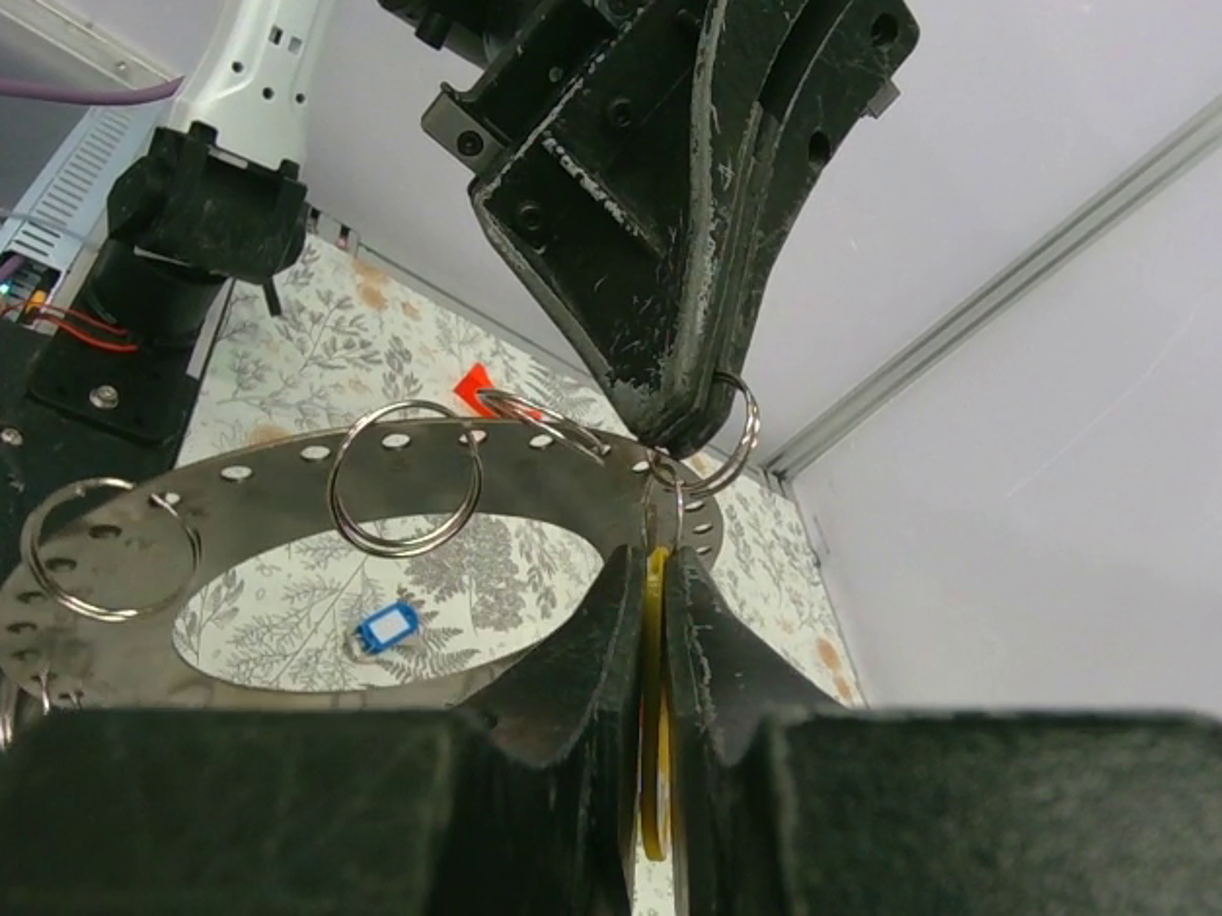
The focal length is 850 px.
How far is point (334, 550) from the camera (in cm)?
53.5
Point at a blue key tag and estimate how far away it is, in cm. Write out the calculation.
Location: (388, 628)
Edges: (358, 644), (414, 611)
Span in the image = √((414 − 358)² + (644 − 611)²) = 65 px
True span ≈ 4.1 cm
Distance = focal length × true span / span in the image = 850 × 4.1 / 65 = 53.6 cm
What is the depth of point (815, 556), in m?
1.049
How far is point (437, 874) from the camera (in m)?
0.030
